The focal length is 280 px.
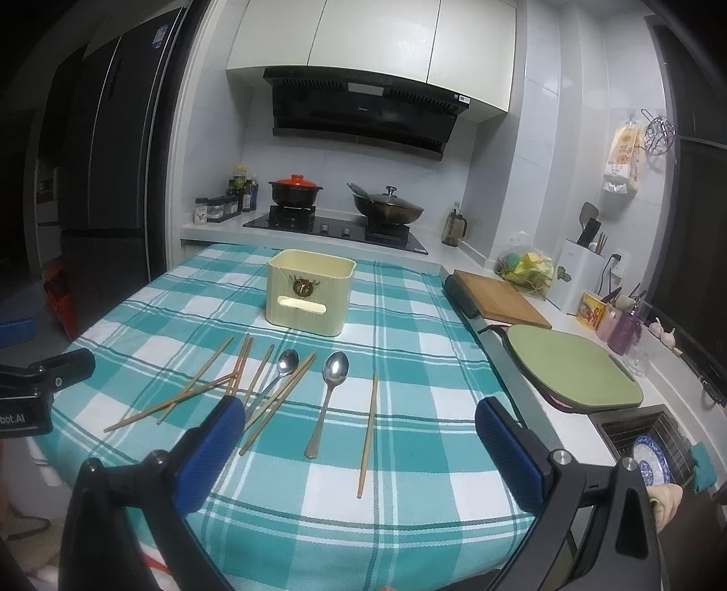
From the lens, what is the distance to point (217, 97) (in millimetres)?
814

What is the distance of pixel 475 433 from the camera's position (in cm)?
36.9

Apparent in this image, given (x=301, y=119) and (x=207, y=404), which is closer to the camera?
(x=207, y=404)

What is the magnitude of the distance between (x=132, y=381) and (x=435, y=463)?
0.459 meters

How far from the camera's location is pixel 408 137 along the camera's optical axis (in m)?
1.159

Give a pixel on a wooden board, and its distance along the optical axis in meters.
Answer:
(498, 300), 0.673 meters

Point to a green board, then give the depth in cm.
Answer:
[575, 368], 43.9 cm

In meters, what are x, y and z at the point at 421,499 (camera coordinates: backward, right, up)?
(-0.265, 0.072, -0.212)

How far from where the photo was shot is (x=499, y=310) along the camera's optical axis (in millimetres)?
610

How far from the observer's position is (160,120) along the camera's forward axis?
2.079ft

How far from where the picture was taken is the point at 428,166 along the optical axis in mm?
1311

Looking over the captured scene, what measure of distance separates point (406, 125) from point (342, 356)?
1.176 meters

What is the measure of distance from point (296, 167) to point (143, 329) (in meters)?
1.218

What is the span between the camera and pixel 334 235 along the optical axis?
41.74 inches

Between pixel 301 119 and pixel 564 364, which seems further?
pixel 301 119

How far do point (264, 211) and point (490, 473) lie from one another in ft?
4.951

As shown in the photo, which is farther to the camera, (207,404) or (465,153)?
(465,153)

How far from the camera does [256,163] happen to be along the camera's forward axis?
1.305 m

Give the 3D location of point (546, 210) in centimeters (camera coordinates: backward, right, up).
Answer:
(-89.3, 76.7, 42.6)
